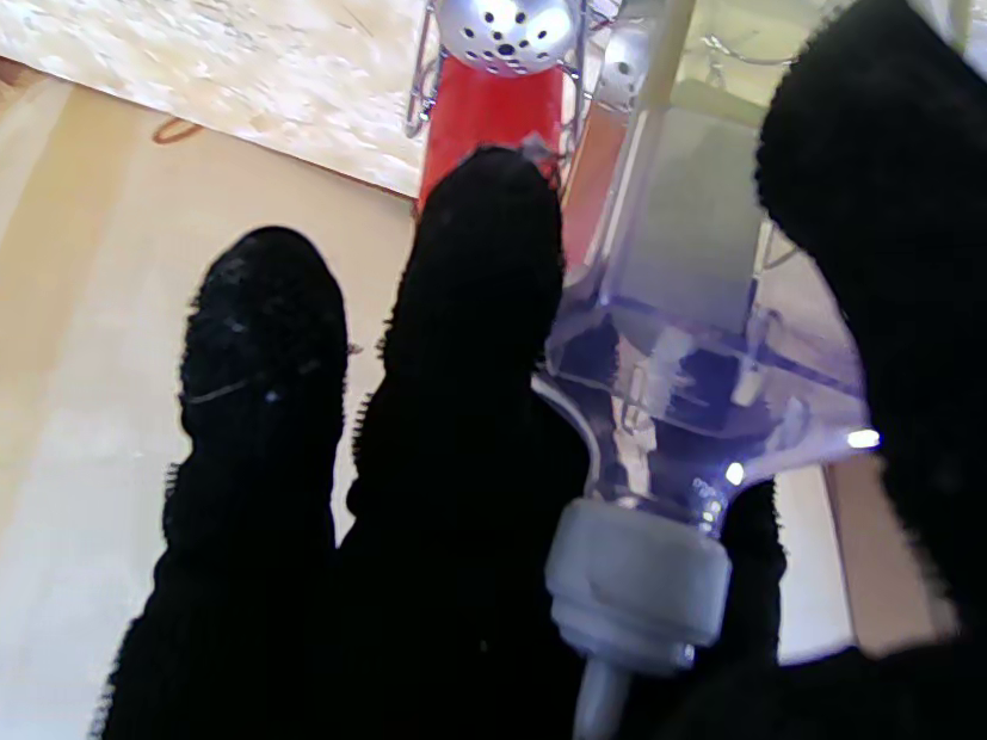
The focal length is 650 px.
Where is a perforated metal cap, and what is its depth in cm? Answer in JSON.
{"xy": [510, 25], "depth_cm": 16.6}
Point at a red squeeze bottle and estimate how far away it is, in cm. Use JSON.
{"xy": [494, 109], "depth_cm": 19.5}
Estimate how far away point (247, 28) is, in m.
0.32
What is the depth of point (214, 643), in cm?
8.6
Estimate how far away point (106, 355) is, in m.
0.33
